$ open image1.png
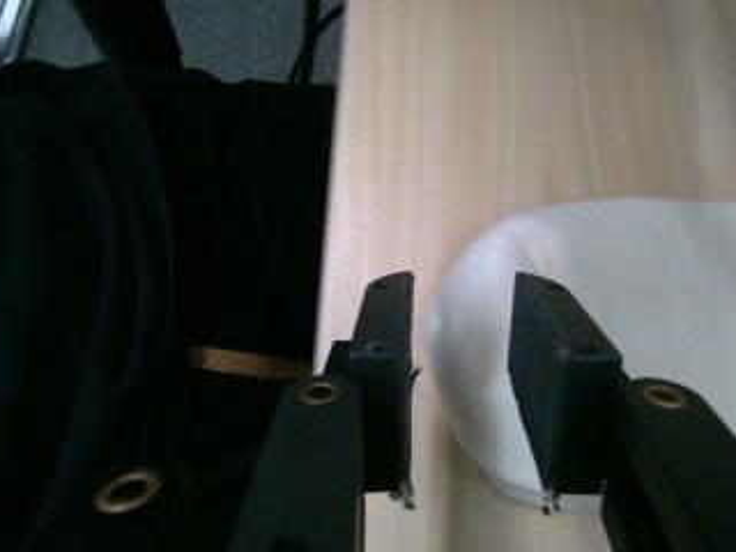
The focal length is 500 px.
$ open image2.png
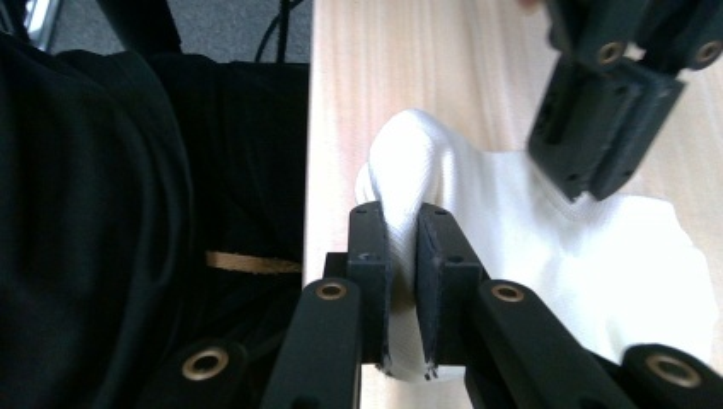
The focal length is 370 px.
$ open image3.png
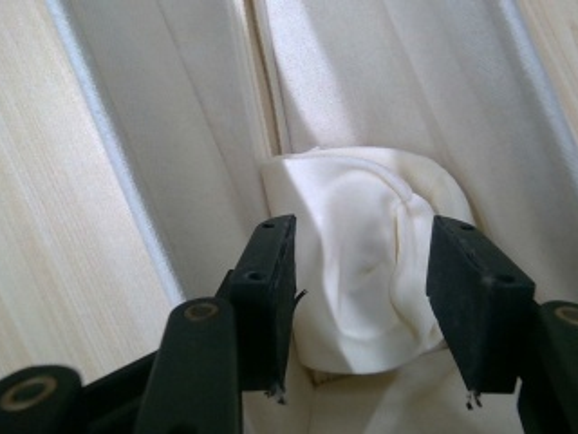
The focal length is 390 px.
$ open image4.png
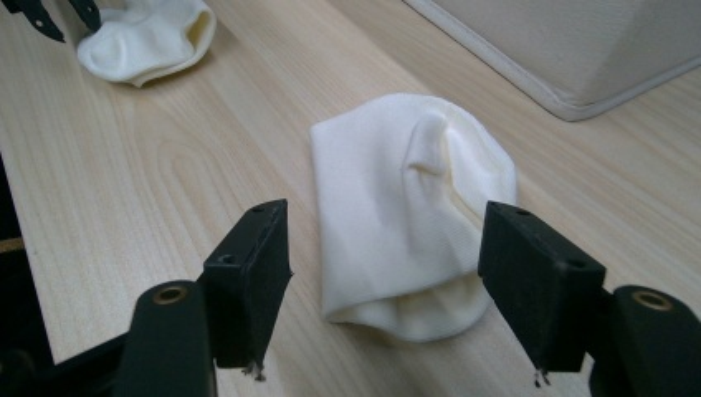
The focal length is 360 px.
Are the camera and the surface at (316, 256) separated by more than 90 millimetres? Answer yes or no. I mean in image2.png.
yes
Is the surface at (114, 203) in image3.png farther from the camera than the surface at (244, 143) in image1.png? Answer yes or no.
no
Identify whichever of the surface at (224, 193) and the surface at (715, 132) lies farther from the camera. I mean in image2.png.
surface at (224, 193)
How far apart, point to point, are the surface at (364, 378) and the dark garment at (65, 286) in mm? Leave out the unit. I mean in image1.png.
167
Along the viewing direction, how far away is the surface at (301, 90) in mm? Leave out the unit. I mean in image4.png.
192
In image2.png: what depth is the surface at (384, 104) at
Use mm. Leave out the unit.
175
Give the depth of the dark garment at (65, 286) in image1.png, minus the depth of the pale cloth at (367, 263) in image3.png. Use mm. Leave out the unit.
58
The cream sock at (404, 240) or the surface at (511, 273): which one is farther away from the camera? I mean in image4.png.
cream sock at (404, 240)
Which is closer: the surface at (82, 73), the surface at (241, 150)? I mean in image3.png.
surface at (82, 73)
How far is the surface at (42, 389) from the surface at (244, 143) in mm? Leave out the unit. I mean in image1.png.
153
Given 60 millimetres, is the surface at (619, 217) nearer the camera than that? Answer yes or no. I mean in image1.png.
no
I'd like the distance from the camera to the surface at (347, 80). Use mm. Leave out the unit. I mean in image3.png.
182
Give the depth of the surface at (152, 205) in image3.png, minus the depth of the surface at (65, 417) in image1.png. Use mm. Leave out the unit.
-89
